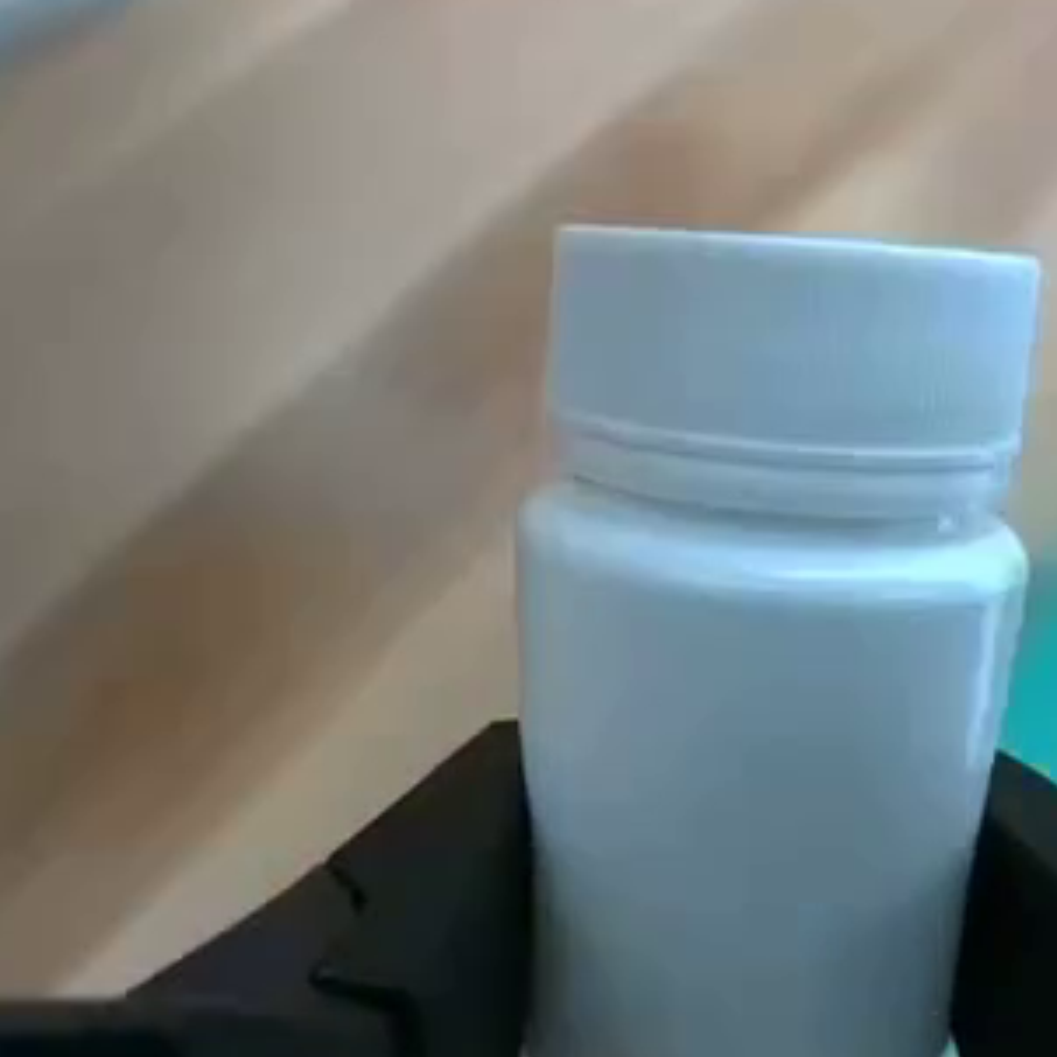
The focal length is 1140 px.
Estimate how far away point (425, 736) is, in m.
0.198
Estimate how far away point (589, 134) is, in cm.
21.0
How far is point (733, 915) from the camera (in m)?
0.079
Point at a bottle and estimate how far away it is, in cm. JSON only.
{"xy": [775, 561], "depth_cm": 7.3}
